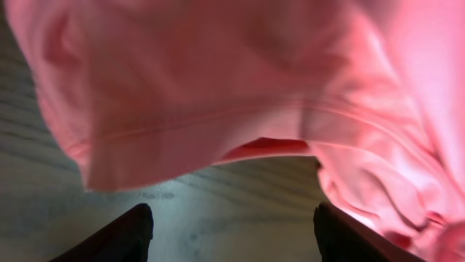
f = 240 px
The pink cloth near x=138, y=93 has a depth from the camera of 4.3in.
